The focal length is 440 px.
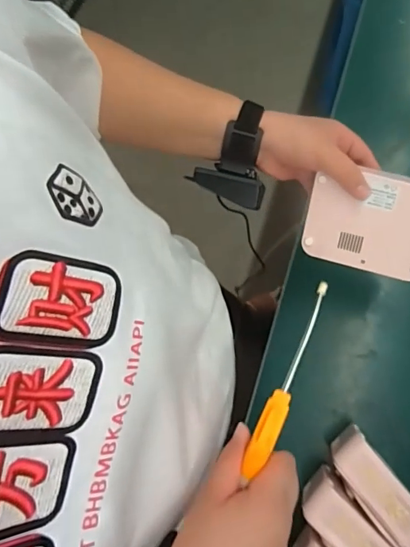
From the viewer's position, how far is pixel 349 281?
684 mm

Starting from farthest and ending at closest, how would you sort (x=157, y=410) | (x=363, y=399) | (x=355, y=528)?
(x=363, y=399) → (x=355, y=528) → (x=157, y=410)

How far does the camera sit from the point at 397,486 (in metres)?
0.485

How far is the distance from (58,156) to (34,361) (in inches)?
3.86

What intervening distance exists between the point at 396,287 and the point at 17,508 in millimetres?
594

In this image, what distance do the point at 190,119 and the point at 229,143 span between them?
0.043 metres

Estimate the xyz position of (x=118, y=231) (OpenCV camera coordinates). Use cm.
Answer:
(-4.5, -2.6, 26.3)

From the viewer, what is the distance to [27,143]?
218mm

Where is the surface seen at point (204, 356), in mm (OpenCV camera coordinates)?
(5, 65, 380)

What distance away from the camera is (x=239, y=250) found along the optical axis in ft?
3.947

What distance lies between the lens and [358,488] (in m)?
0.496

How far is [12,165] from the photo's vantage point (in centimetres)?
21.4

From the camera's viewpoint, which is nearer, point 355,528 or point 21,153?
point 21,153

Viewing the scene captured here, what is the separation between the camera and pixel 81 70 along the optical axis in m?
0.354

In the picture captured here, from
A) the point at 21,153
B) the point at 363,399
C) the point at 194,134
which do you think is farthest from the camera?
the point at 363,399

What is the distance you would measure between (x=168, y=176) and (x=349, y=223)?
77.0 cm

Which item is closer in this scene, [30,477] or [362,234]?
[30,477]

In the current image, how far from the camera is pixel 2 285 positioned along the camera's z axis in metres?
0.216

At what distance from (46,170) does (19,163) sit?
1.2 centimetres

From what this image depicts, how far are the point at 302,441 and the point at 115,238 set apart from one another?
1.556 feet

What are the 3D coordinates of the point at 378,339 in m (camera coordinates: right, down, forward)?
(0.255, 0.093, 0.617)

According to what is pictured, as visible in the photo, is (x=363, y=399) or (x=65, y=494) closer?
(x=65, y=494)

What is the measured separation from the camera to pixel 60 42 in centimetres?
31.5
